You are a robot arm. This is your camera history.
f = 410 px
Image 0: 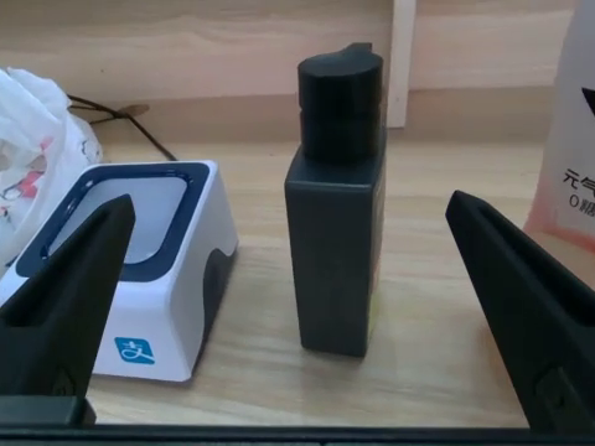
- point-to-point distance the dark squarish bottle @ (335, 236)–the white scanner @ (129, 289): 3.7 in
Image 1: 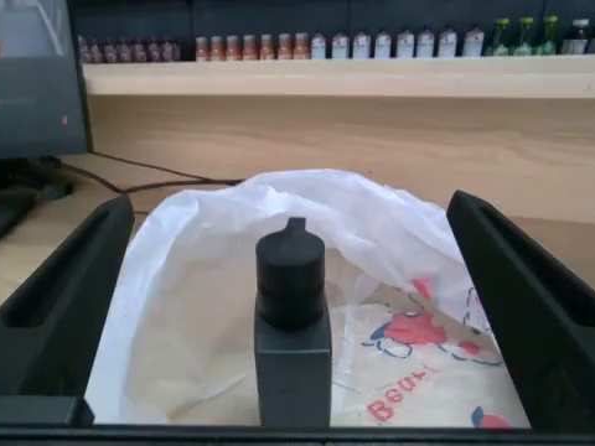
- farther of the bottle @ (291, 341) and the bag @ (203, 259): the bag
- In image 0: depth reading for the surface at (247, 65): 19.5 in
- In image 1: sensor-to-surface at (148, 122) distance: 20.8 in
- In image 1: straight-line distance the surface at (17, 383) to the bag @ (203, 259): 8.2 in
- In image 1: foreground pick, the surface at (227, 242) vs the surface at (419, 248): the surface at (227, 242)
